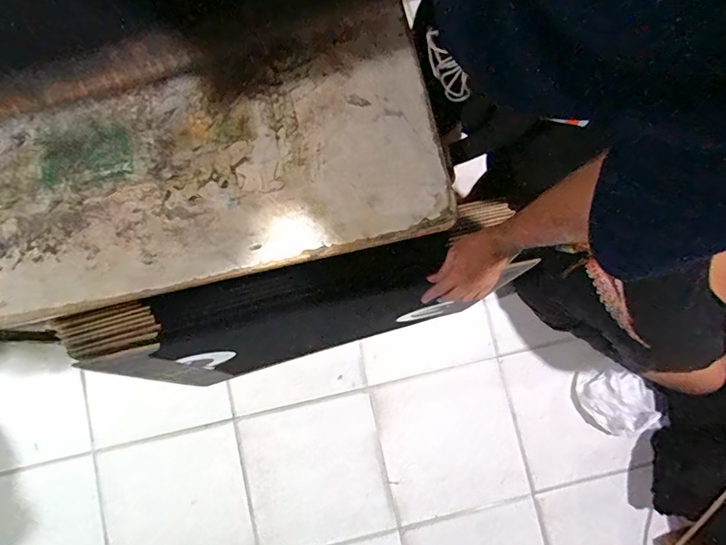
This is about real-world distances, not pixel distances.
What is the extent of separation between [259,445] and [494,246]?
96.0cm

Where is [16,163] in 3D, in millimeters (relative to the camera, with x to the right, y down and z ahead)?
(-449, -141, 555)

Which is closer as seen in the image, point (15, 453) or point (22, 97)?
point (22, 97)

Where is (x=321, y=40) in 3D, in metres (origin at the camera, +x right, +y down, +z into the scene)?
(-0.057, -0.320, 0.590)

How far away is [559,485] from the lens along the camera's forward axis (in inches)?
50.28

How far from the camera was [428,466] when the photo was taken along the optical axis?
126.0cm

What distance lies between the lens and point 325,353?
50.78 inches

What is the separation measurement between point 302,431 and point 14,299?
862 millimetres

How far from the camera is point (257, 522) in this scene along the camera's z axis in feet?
3.98

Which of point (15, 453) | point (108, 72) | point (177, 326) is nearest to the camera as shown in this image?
point (108, 72)

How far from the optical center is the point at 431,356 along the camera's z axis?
1317mm

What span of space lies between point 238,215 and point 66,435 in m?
1.10

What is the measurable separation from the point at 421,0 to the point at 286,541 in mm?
1322

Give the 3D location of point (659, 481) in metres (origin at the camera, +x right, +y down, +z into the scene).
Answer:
(0.844, 0.597, 1.224)

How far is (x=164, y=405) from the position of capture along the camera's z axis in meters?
1.25

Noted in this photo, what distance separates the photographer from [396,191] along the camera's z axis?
1.843ft

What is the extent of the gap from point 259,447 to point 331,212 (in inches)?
36.61

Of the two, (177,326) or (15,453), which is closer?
(177,326)

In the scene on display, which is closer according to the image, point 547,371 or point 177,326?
point 177,326

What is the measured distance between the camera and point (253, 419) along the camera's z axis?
1.24 metres

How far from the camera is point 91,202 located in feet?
1.81

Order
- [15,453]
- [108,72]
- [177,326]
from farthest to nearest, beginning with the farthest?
[15,453] > [177,326] > [108,72]

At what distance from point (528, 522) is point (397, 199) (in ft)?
3.77
